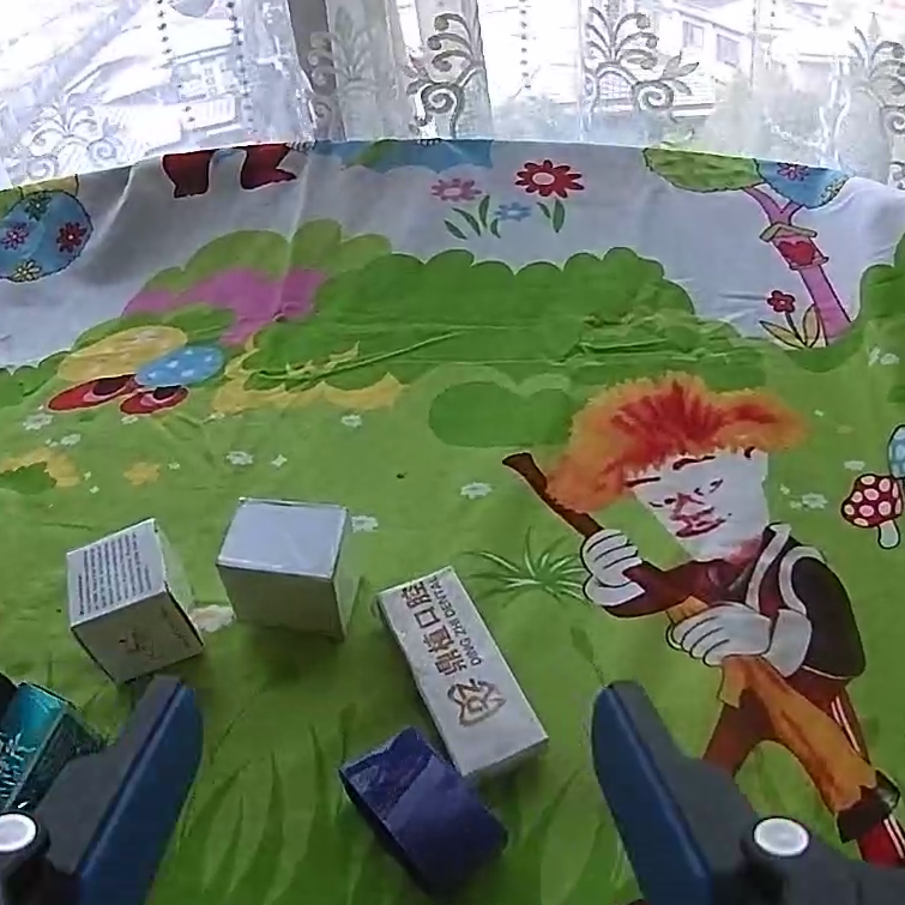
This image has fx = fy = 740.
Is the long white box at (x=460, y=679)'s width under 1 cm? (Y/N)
N.
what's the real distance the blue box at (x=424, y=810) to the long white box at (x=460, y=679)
Approx. 5.1 cm.
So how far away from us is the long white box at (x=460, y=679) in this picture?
Approx. 24.0 cm.
